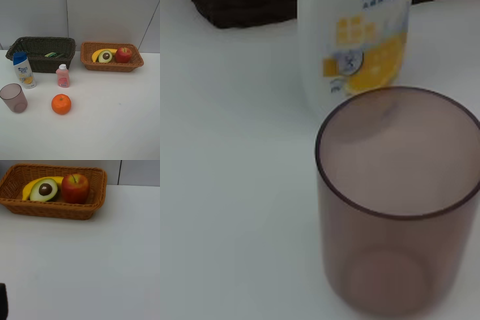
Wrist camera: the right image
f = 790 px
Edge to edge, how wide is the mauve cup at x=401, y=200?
6.7 cm

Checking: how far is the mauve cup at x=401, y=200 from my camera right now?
36.9 cm

